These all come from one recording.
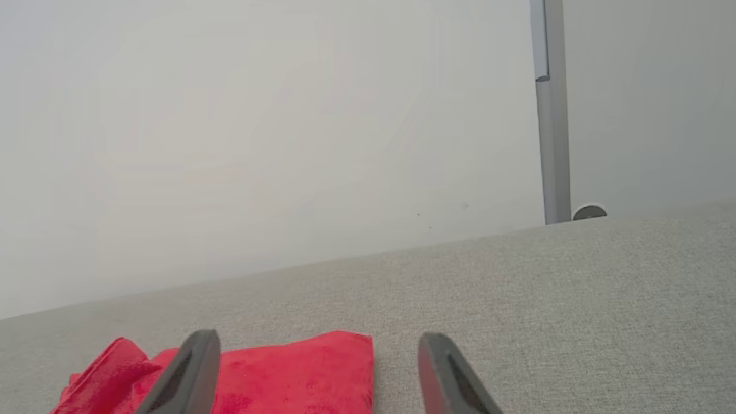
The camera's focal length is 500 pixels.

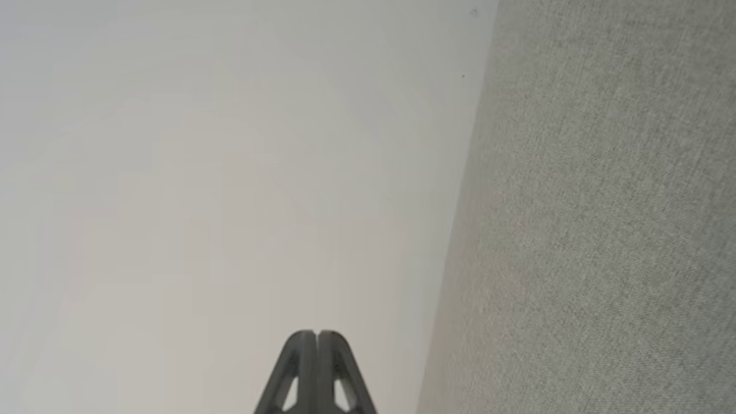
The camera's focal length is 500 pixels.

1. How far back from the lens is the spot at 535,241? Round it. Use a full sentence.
The distance from the camera to the spot at 535,241 is 0.28 m.
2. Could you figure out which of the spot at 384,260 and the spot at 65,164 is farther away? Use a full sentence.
Given the spot at 384,260 and the spot at 65,164, the farther one from the lens is the spot at 384,260.
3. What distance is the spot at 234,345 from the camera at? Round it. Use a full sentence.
In camera coordinates, the spot at 234,345 has a depth of 0.69 m.
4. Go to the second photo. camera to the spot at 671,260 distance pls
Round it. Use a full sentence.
Relative to the camera, the spot at 671,260 sits at a depth of 0.19 m.
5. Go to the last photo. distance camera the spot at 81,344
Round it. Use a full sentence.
Seen from the camera, the spot at 81,344 lies at a depth of 0.64 m.
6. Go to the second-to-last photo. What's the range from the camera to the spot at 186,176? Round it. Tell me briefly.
The spot at 186,176 is at a depth of 0.71 m.
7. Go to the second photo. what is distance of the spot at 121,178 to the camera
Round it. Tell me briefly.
The spot at 121,178 is at a depth of 0.58 m.
